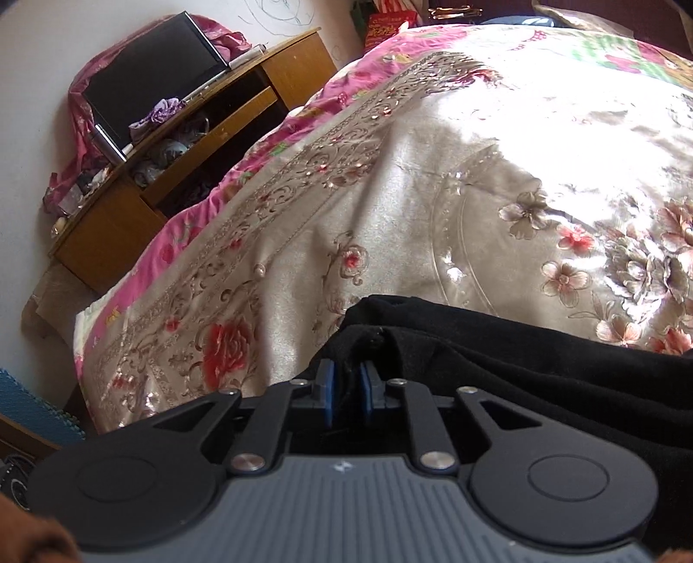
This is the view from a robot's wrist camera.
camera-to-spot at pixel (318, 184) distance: 44.3 centimeters.
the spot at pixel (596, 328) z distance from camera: 17.8 centimeters.
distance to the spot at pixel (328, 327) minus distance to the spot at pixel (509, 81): -13.7 centimeters.
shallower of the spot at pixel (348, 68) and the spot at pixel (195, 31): The spot at pixel (348, 68).
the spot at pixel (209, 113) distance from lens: 102.7 centimeters.
